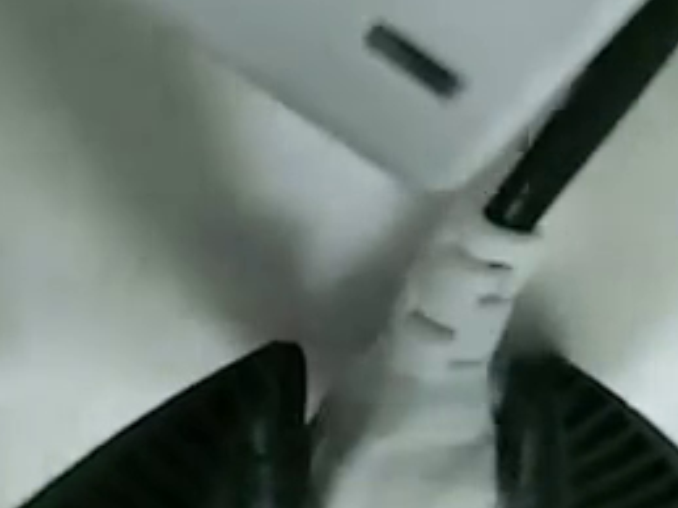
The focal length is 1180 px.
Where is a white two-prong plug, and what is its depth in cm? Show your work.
Location: (404, 498)
Edge pixels: (321, 411), (496, 467)
Span in the image = √((496 − 321)² + (467 − 411)²) = 184 px
True span ≈ 1.8 cm
Depth = focal length × true span / span in the image = 1180 × 1.8 / 184 = 11.5 cm
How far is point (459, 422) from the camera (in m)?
0.12
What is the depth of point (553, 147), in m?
0.10
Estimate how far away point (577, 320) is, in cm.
11.2
